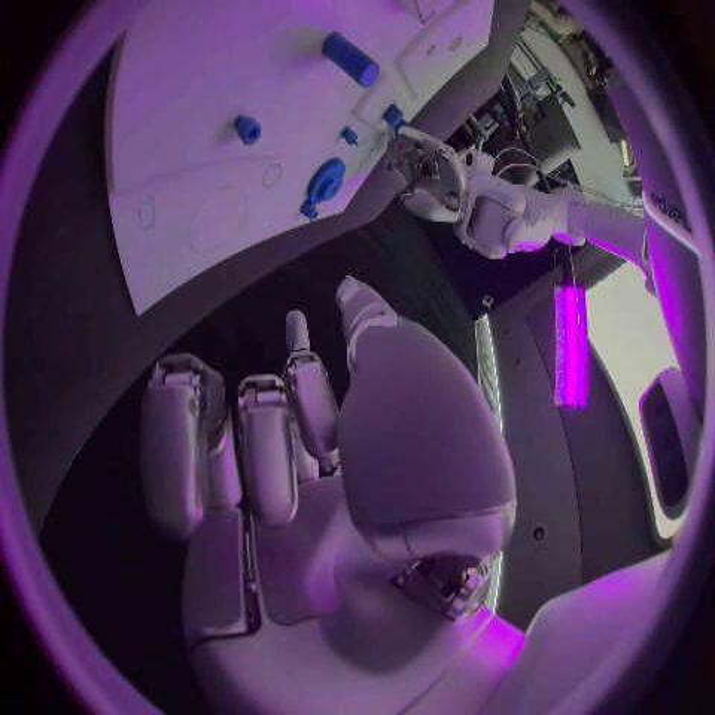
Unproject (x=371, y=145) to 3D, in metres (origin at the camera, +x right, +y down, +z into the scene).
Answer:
(0.029, -0.259, 0.239)

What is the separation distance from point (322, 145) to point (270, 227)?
0.342 feet

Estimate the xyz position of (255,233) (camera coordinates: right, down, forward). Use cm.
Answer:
(-11.7, -12.1, 20.8)

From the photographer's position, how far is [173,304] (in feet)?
0.556

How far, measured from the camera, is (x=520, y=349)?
179.3 centimetres

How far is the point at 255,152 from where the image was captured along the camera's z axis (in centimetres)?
11.7

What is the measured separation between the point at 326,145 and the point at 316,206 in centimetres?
11.0

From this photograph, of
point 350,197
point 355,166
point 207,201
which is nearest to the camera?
point 207,201

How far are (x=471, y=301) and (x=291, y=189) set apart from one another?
2.878 meters

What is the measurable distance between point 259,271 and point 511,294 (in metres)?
3.128

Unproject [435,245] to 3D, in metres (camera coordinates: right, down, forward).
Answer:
(1.094, -1.187, 2.347)

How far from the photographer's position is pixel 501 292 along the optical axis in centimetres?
228.9

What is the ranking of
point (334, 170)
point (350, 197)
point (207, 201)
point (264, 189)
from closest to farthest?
point (207, 201) < point (264, 189) < point (334, 170) < point (350, 197)

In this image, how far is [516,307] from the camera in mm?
2101

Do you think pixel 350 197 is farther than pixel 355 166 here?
Yes

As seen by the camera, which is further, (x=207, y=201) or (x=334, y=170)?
(x=334, y=170)

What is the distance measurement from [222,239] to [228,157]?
0.081 m

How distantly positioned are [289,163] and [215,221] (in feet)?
0.283

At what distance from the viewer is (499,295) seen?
230.9cm

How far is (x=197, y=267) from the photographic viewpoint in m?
0.159

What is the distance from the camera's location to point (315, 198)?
23.5 cm

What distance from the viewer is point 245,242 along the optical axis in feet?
0.666

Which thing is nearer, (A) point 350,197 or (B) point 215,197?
(B) point 215,197
